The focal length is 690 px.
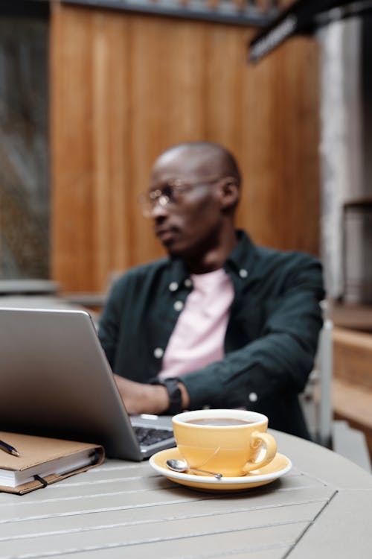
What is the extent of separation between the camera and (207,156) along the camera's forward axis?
1.79 metres

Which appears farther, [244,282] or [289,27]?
[289,27]

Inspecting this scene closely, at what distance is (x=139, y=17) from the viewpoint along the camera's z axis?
17.6 feet

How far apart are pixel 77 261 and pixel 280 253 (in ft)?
11.9

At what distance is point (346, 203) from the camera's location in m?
5.19

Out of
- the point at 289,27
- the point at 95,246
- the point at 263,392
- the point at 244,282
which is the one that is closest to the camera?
the point at 263,392

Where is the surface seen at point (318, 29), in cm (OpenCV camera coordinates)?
(102, -192, 534)

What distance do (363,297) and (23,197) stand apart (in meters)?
2.64

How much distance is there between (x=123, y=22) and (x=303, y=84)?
154 cm

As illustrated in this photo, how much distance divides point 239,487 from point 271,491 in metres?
0.05

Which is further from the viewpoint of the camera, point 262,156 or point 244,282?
point 262,156

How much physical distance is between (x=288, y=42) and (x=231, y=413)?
5.36 metres

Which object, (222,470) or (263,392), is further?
(263,392)

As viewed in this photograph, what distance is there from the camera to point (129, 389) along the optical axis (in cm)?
115

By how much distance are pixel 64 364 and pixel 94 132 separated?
15.1 ft

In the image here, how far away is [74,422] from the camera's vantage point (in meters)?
0.90

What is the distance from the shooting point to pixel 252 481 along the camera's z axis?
74 centimetres

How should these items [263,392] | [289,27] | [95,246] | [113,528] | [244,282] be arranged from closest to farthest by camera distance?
[113,528] → [263,392] → [244,282] → [289,27] → [95,246]

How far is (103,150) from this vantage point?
529 centimetres

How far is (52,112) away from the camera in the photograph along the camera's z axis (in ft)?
17.0

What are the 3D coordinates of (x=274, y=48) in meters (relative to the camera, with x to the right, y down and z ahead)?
(0.61, -1.59, 4.78)

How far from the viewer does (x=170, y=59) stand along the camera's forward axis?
17.8 feet

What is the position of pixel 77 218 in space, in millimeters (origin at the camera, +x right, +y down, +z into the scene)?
(-824, -464, 5242)
